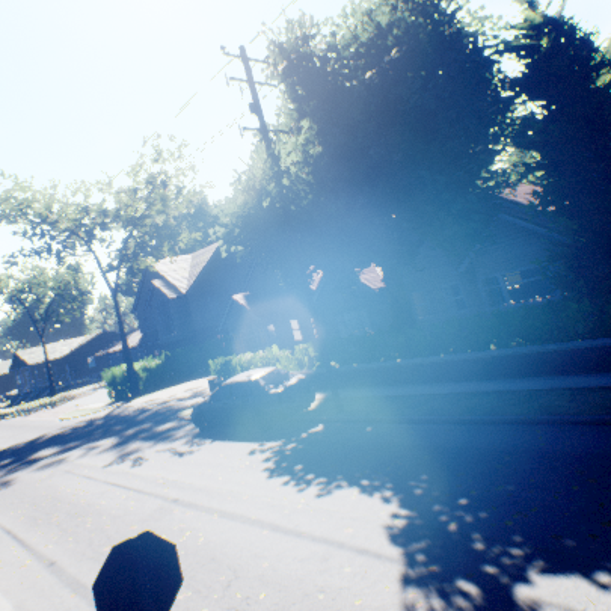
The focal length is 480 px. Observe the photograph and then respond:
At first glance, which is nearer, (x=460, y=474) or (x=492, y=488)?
(x=492, y=488)

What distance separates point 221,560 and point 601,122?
46.7 feet

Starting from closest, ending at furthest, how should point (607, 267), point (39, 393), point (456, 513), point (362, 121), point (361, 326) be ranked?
point (456, 513)
point (362, 121)
point (607, 267)
point (361, 326)
point (39, 393)

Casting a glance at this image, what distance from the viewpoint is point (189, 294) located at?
43.0 metres

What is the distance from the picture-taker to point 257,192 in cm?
1843

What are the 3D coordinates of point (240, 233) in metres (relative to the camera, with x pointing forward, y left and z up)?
(18.44, 2.59, 2.88)

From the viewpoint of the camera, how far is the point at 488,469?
9.09 m

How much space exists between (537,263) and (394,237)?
14.8ft

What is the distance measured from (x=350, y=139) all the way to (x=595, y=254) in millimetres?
7775

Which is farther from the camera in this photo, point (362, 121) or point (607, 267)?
point (607, 267)

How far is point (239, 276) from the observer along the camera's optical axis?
47.5 metres

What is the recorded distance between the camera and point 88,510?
38.5 feet

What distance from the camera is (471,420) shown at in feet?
38.4

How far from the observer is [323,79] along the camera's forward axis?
15.6 m

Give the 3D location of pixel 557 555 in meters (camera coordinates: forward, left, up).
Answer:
(6.34, -2.83, -2.81)

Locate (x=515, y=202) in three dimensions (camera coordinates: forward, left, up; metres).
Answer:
(22.62, -9.34, 4.78)

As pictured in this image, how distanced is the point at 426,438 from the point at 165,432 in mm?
11312

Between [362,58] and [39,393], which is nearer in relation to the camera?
[362,58]

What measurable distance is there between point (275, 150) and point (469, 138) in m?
8.08

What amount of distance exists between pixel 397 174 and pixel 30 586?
498 inches

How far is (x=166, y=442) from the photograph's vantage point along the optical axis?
17.1 meters

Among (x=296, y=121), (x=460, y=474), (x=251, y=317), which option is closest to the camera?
(x=460, y=474)

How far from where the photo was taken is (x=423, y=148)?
14410 millimetres
